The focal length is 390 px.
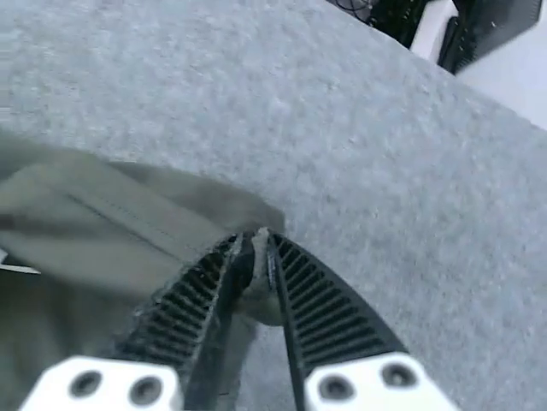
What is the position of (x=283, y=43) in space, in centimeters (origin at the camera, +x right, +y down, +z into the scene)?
(1.2, -13.3, 33.2)

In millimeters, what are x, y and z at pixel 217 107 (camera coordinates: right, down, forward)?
(-41, -73, 308)

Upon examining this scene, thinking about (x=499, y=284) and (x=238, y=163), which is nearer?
(x=238, y=163)

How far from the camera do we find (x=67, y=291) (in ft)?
0.832

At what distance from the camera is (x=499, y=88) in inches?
34.06

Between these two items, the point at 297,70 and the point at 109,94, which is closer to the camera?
the point at 109,94

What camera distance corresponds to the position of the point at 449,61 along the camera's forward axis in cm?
101.1

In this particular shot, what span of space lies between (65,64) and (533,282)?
0.437 m

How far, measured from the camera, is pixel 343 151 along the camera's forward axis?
12.92 inches

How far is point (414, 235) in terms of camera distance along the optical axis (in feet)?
1.098

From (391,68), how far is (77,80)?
26.2 cm

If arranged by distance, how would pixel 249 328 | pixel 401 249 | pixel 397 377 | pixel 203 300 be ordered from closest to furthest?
pixel 397 377 → pixel 203 300 → pixel 249 328 → pixel 401 249

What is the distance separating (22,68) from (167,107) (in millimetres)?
103

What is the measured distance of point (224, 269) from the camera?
114mm

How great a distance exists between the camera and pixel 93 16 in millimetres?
297

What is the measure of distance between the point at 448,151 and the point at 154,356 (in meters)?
0.339

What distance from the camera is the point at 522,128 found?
0.381 metres
